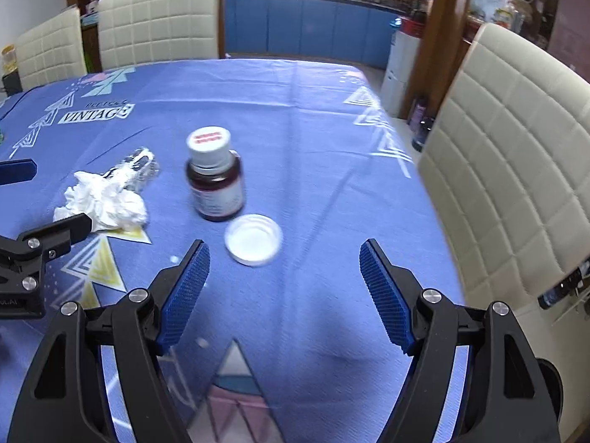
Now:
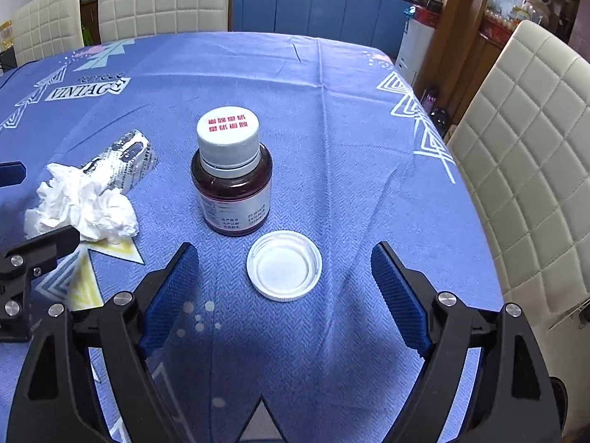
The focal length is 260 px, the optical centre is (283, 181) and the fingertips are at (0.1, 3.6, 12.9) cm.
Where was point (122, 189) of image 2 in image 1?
[134, 191]
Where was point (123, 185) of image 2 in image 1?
[134, 188]
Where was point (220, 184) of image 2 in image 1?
[205, 179]
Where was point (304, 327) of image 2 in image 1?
[270, 286]
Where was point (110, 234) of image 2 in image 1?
[125, 221]
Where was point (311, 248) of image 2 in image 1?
[275, 228]
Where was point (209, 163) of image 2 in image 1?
[197, 165]
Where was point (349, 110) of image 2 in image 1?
[317, 123]
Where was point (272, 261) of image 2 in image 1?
[244, 237]
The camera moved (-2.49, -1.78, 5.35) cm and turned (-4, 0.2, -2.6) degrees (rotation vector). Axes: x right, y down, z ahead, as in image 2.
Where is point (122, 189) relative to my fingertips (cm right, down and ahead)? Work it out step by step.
Match in image 1: (134, 191)
Lens distortion: large, but it has little effect on this depth
With the camera's turn undone = (134, 191) rotated by (4, -0.2, 2.6) degrees = (133, 166)
Disparity in y = 166 - 189 = -23 px
Pixels from centre = 166 - 181 = -15 px
Depth = (focal length * move down - pixels from centre * move ahead) / disparity = (260 * (-1.78) - (-15) * 5.35) / (-23) = (-462.8 - (-80.25)) / (-23) = -382.55 / (-23) = 16.6 cm
Right of the camera ≈ -12.0 cm
Down from the camera ≈ 0.6 cm
Offset = (right, down, depth) - fingertips = (-12.0, 0.6, 16.6) - (0.1, 3.6, 12.9) = (-12.1, -3.0, 3.7) cm
Would the fingertips close on that exact spot? no
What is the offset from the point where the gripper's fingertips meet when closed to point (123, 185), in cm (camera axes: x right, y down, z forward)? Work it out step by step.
Match in image 1: (134, 188)
Lens distortion: large, but it has little effect on this depth
With the camera's turn undone = (134, 188) rotated by (4, -0.2, 2.6) degrees = (133, 163)
Disparity in y = 163 - 185 = -22 px
Pixels from centre = 163 - 181 = -18 px
Depth = (focal length * move down - pixels from centre * move ahead) / disparity = (260 * (-1.78) - (-18) * 5.35) / (-22) = (-462.8 - (-96.3)) / (-22) = -366.5 / (-22) = 16.7 cm
Right of the camera ≈ -12.0 cm
Down from the camera ≈ 0.3 cm
Offset = (right, down, depth) - fingertips = (-12.0, 0.3, 16.7) - (0.1, 3.6, 12.9) = (-12.1, -3.3, 3.8) cm
Would the fingertips close on that exact spot? no
